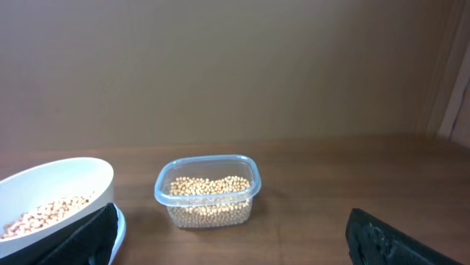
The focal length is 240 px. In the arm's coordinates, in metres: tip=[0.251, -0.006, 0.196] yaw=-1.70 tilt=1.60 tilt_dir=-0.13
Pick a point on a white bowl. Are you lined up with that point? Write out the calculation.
White bowl: at (70, 177)
Spot straight below the gripper: below the picture
Gap right in the picture ≈ -0.274 m
Gap up in the picture ≈ 0.249 m
Picture right, in the arm's axes = (cos(yaw), sin(yaw)) = (cos(-1.70), sin(-1.70)) = (-0.129, -0.992)
Picture up, in the arm's axes = (-sin(yaw), cos(yaw)) = (0.992, -0.129)
Move = gap right × picture right + gap up × picture up = -0.274 × (-0.129, -0.992) + 0.249 × (0.992, -0.129) = (0.282, 0.240) m
Goal = tip + move = (0.251, -0.006) + (0.282, 0.240) = (0.533, 0.234) m
Length of the move = √(0.282² + 0.240²) = 0.370 m
Lined up (within 0.02 m)? 0.370 ≥ 0.02, so no
